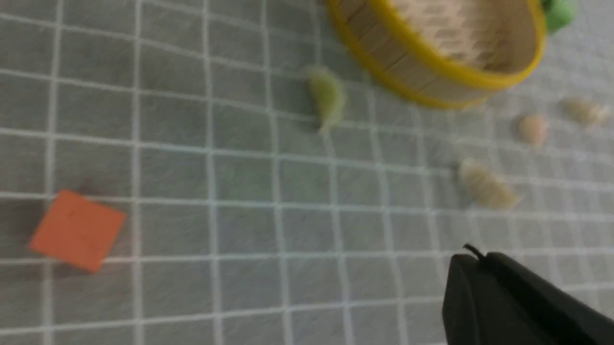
In camera coordinates, the surface at <547, 311> has a depth of eighty-eight millimetres.
From the camera's viewpoint, the closer of the surface at <406, 226> and the surface at <30, 226> is the surface at <30, 226>.
Comparing how far the surface at <13, 158> and the surface at <440, 166> are from the camera, the nearer is the surface at <13, 158>.
The estimated depth of the surface at <431, 149> from the camera is four hundred fifteen millimetres.
